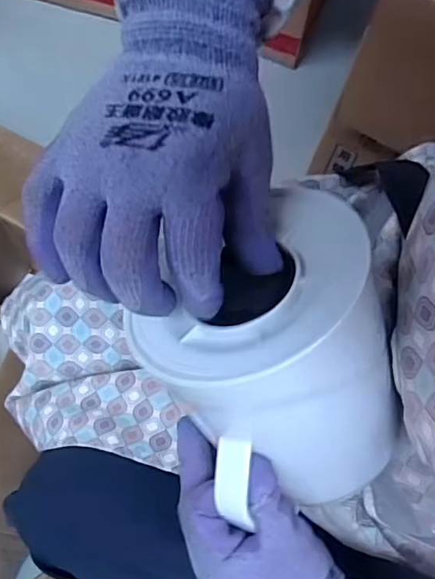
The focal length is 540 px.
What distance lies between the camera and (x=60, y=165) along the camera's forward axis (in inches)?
9.62

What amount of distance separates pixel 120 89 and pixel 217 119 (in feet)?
0.144

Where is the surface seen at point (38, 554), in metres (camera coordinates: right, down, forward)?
(-0.137, 0.201, 0.377)

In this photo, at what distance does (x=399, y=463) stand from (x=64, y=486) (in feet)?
0.779

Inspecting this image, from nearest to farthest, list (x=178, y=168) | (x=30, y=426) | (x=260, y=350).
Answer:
(x=178, y=168), (x=260, y=350), (x=30, y=426)

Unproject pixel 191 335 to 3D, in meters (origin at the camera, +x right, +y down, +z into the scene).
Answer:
(-0.013, 0.024, 0.270)

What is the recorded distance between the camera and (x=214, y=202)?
0.235 metres

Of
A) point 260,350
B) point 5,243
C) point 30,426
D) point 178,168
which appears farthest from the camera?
point 5,243

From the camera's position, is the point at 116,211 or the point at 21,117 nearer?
the point at 116,211

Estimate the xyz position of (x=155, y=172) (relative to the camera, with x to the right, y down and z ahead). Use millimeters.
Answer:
(-25, -45, 226)

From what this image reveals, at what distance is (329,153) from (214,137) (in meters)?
0.486

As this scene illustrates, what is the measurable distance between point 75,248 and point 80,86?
0.999 metres

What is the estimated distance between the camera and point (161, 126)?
22.9 cm

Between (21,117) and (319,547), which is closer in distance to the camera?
(319,547)

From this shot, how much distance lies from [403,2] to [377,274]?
9.25 inches

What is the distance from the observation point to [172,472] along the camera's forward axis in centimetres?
38.2

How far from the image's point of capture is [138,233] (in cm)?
23.1

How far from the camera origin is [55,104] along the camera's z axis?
1.131 metres

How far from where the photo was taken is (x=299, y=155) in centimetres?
104.9

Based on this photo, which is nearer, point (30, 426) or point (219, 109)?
point (219, 109)

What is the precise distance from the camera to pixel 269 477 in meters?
0.285

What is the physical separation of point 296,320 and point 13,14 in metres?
1.115

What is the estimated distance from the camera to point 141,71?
0.242 m
